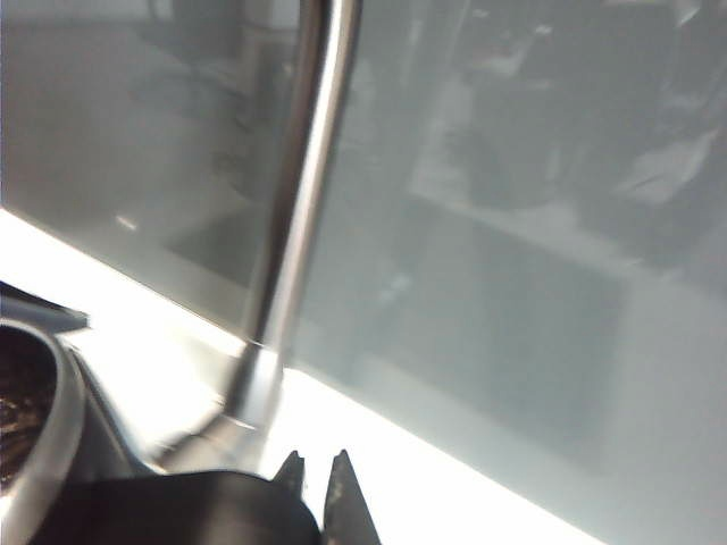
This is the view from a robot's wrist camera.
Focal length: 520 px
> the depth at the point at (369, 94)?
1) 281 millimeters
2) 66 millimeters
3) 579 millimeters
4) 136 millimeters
1
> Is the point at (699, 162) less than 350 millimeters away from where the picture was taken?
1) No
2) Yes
2
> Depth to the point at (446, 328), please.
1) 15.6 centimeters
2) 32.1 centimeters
2
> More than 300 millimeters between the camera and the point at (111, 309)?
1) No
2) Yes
2
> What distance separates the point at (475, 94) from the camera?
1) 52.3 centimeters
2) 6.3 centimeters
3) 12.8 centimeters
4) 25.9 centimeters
4
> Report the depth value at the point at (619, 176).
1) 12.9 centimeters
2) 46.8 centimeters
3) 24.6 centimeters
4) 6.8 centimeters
3
